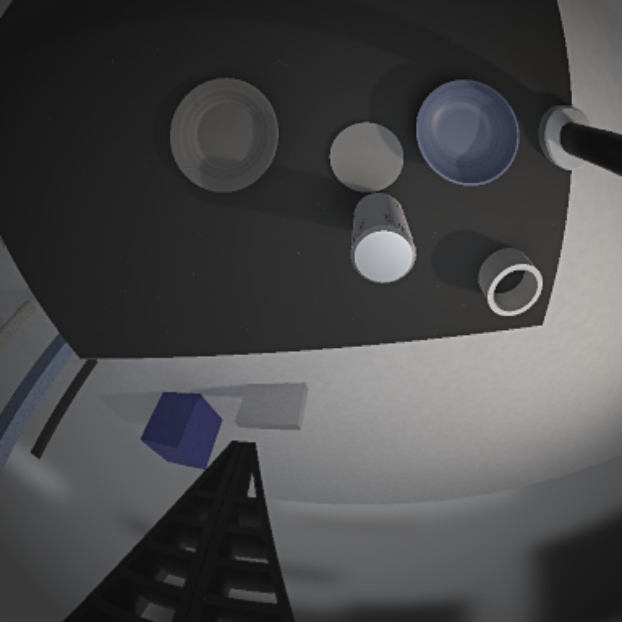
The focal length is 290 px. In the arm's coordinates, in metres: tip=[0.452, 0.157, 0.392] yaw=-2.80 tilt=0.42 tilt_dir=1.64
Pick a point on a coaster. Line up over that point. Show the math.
Coaster: at (366, 157)
Going straight down, the gripper lands at: (336, 177)
Offset right in the image ≈ 0.037 m
Offset up in the image ≈ 0.029 m
Image right, in the arm's axes = (cos(yaw), sin(yaw)) = (cos(-2.80), sin(-2.80)) = (-0.942, -0.335)
Image up, in the arm's axes = (-sin(yaw), cos(yaw)) = (0.335, -0.942)
Move = offset right × image right + offset up × image up = 0.037 × (-0.942, -0.335) + 0.029 × (0.335, -0.942) = (-0.025, -0.040) m
New position = tip + move = (0.452, 0.157) + (-0.025, -0.040) = (0.427, 0.117) m
Length of the move = √((-0.025)² + (-0.040)²) = 0.047 m
Lined up to begin with (within 0.02 m)? 0.047 ≥ 0.02, so no
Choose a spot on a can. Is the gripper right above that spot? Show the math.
Can: at (381, 240)
Going straight down, the gripper lands at: (336, 177)
Offset right in the image ≈ 0.055 m
Offset up in the image ≈ -0.030 m
Image right, in the arm's axes = (cos(yaw), sin(yaw)) = (cos(-2.80), sin(-2.80)) = (-0.942, -0.335)
Image up, in the arm's axes = (-sin(yaw), cos(yaw)) = (0.335, -0.942)
Move = offset right × image right + offset up × image up = 0.055 × (-0.942, -0.335) + (-0.030) × (0.335, -0.942) = (-0.062, 0.010) m
New position = tip + move = (0.452, 0.157) + (-0.062, 0.010) = (0.390, 0.167) m
Length of the move = √((-0.062)² + 0.010²) = 0.063 m
Lined up (within 0.02 m)? 0.063 ≥ 0.02, so no
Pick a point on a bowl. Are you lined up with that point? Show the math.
Bowl: at (467, 133)
Going straight down, the gripper lands at: (336, 177)
Offset right in the image ≈ 0.158 m
Offset up in the image ≈ 0.082 m
Image right, in the arm's axes = (cos(yaw), sin(yaw)) = (cos(-2.80), sin(-2.80)) = (-0.942, -0.335)
Image up, in the arm's axes = (-sin(yaw), cos(yaw)) = (0.335, -0.942)
Move = offset right × image right + offset up × image up = 0.158 × (-0.942, -0.335) + 0.082 × (0.335, -0.942) = (-0.121, -0.130) m
New position = tip + move = (0.452, 0.157) + (-0.121, -0.130) = (0.331, 0.027) m
Length of the move = √((-0.121)² + (-0.130)²) = 0.178 m
Lined up (within 0.02 m)? 0.178 ≥ 0.02, so no
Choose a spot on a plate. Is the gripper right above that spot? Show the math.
Plate: at (224, 135)
Going straight down, the gripper lands at: (336, 177)
Offset right in the image ≈ -0.148 m
Offset up in the image ≈ 0.058 m
Image right, in the arm's axes = (cos(yaw), sin(yaw)) = (cos(-2.80), sin(-2.80)) = (-0.942, -0.335)
Image up, in the arm's axes = (-sin(yaw), cos(yaw)) = (0.335, -0.942)
Move = offset right × image right + offset up × image up = -0.148 × (-0.942, -0.335) + 0.058 × (0.335, -0.942) = (0.159, -0.005) m
New position = tip + move = (0.452, 0.157) + (0.159, -0.005) = (0.611, 0.152) m
Length of the move = √(0.159² + (-0.005)²) = 0.159 m
Lined up (within 0.02 m)? 0.159 ≥ 0.02, so no
